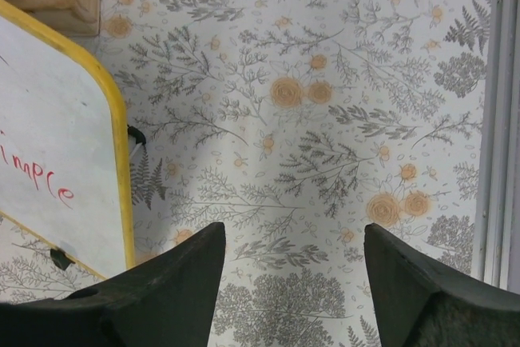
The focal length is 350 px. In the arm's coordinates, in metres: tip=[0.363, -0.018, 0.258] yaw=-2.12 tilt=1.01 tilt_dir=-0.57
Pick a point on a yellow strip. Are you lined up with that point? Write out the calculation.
Yellow strip: pixel (119, 121)
Where the gripper would land if it went straight down: (288, 230)
Offset right in the picture ≈ -0.088 m
Offset up in the picture ≈ 0.054 m
Picture right, in the arm's axes = (cos(yaw), sin(yaw)) = (cos(-2.12), sin(-2.12)) = (-0.522, -0.853)
Picture up, in the arm's axes = (-sin(yaw), cos(yaw)) = (0.853, -0.522)
Move = offset right × picture right + offset up × picture up = -0.088 × (-0.522, -0.853) + 0.054 × (0.853, -0.522) = (0.092, 0.047) m
Target = tip + move = (0.363, -0.018) + (0.092, 0.047) = (0.455, 0.029) m
Length of the move = √(0.092² + 0.047²) = 0.103 m
Lined up (within 0.02 m)? 0.103 ≥ 0.02, so no
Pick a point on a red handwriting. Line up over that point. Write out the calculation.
Red handwriting: pixel (34, 171)
Where the gripper would land if it went straight down: (288, 230)
Offset right in the picture ≈ -0.194 m
Offset up in the picture ≈ 0.043 m
Picture right, in the arm's axes = (cos(yaw), sin(yaw)) = (cos(-2.12), sin(-2.12)) = (-0.522, -0.853)
Picture up, in the arm's axes = (-sin(yaw), cos(yaw)) = (0.853, -0.522)
Move = offset right × picture right + offset up × picture up = -0.194 × (-0.522, -0.853) + 0.043 × (0.853, -0.522) = (0.138, 0.143) m
Target = tip + move = (0.363, -0.018) + (0.138, 0.143) = (0.501, 0.125) m
Length of the move = √(0.138² + 0.143²) = 0.199 m
Lined up to begin with (within 0.02 m)? 0.199 ≥ 0.02, so no
